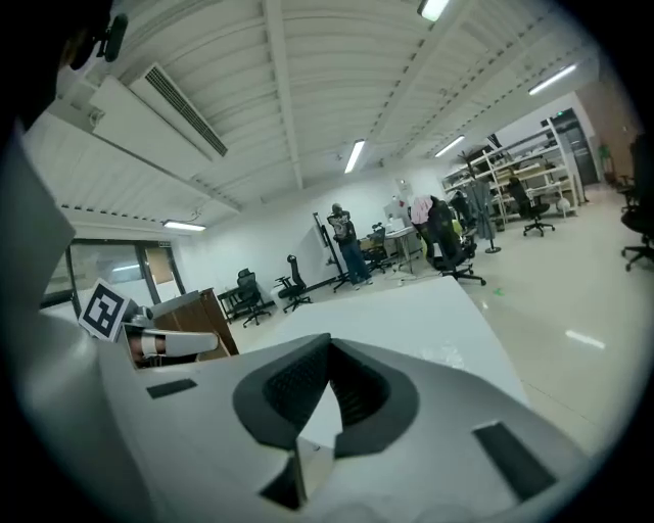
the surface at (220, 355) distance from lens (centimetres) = 108
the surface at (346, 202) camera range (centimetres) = 405
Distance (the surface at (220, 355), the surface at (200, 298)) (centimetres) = 55
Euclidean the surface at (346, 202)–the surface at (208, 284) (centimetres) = 467
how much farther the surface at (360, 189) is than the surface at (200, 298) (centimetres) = 286
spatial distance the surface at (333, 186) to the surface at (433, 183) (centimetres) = 315
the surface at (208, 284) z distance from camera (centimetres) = 390
